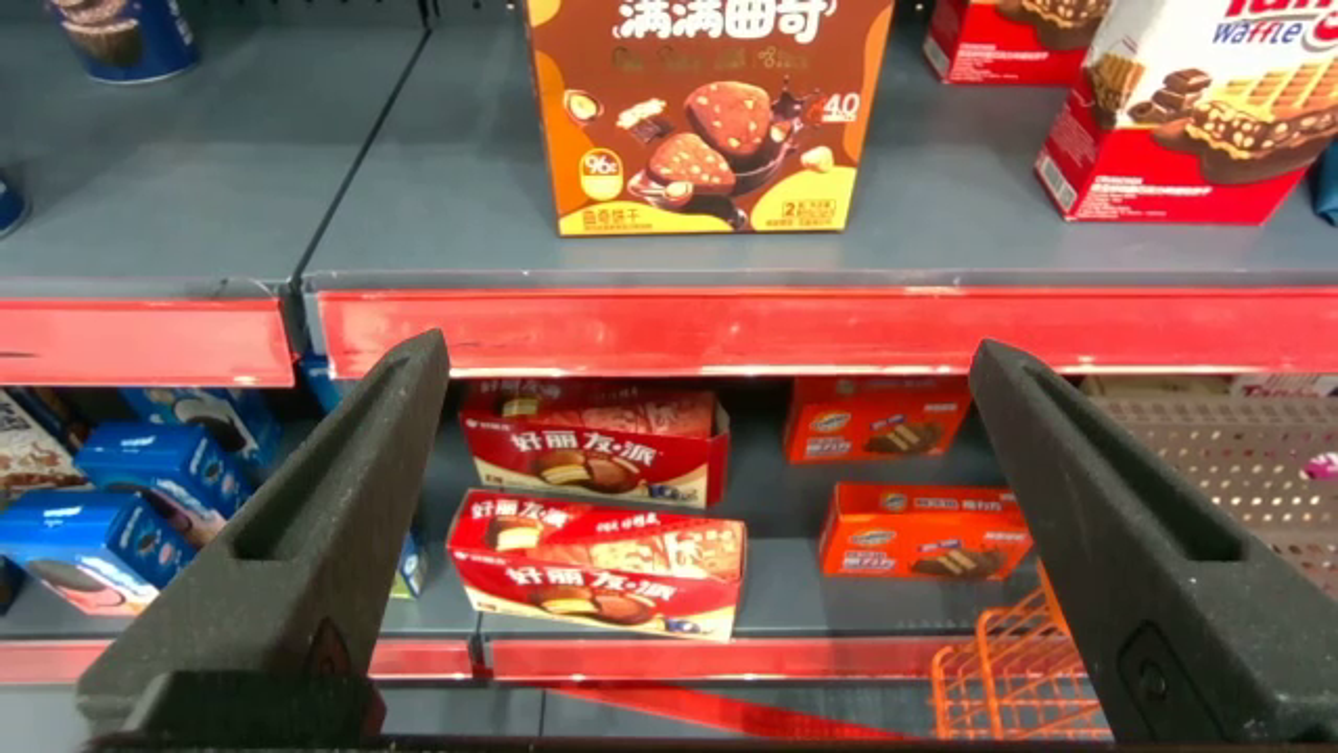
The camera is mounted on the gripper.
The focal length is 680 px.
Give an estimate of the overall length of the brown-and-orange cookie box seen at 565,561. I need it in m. about 0.220 meters
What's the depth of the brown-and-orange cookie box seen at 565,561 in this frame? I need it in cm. about 50.2 centimeters
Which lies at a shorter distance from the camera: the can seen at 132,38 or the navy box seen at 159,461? the can
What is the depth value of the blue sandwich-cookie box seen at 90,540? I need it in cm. about 49.4 centimeters
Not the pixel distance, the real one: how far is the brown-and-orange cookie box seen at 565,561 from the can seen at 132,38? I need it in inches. about 16.6 inches
